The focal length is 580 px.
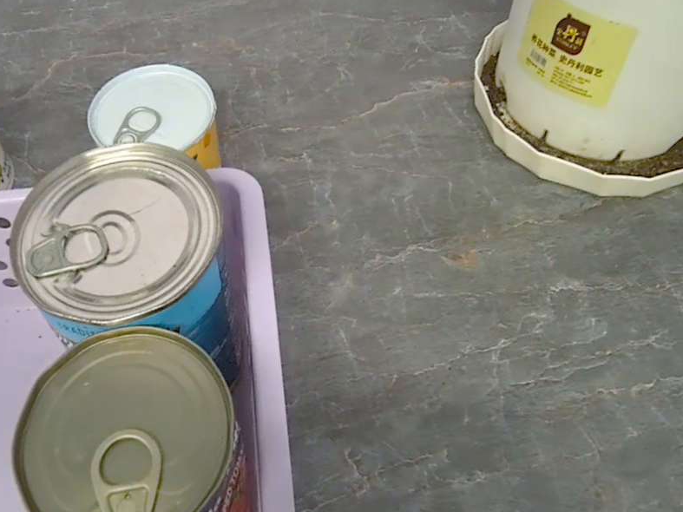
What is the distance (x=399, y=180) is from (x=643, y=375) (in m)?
0.174

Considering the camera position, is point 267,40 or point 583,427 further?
point 267,40

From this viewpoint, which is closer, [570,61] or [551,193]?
[570,61]

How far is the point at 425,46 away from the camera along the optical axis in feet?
1.593

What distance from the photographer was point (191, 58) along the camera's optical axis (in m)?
0.465

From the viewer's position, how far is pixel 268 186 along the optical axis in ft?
1.290

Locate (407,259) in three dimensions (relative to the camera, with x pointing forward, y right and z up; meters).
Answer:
(0.367, 0.037, -0.004)

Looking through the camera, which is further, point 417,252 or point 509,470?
point 417,252

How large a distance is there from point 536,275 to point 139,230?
0.783 feet

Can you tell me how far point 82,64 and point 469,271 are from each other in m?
0.332

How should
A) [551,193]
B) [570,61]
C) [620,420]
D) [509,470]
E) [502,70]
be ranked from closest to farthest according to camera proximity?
1. [509,470]
2. [620,420]
3. [570,61]
4. [551,193]
5. [502,70]

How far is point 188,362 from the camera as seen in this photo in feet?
0.647

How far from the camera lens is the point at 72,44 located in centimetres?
47.0

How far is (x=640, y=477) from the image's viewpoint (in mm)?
302

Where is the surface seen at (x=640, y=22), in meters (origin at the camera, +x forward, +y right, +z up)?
(0.341, 0.147, 0.108)

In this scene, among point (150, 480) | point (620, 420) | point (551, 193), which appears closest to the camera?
point (150, 480)

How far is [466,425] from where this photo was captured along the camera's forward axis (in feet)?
1.014

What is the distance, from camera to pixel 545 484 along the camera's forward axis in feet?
0.969

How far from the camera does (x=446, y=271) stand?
364 mm

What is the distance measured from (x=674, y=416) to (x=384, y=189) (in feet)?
0.647

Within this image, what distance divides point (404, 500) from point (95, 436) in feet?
0.530

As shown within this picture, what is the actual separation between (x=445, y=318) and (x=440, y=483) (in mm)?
90

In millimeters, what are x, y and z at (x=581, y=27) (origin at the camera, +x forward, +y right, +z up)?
(358, 126, 113)
